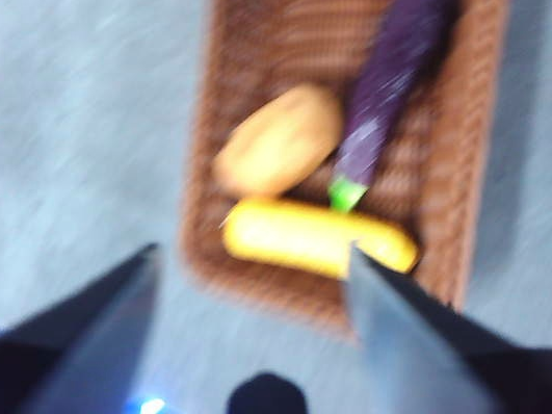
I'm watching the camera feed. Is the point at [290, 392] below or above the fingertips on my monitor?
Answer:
below
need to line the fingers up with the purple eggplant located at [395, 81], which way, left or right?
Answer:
right
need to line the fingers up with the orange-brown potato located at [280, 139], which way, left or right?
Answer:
right
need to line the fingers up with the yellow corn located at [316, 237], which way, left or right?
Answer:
right
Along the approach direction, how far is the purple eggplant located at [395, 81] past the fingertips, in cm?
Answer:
18.5 cm
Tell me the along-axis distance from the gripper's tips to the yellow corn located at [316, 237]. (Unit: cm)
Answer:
15.8 cm
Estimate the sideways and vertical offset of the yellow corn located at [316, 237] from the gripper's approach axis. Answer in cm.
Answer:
right by 3.7 cm, down by 8.7 cm
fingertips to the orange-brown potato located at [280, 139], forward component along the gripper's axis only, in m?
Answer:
0.176 m
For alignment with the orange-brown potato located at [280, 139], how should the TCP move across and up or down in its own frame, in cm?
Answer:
right by 1.3 cm, down by 2.4 cm
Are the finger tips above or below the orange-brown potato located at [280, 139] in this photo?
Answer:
below
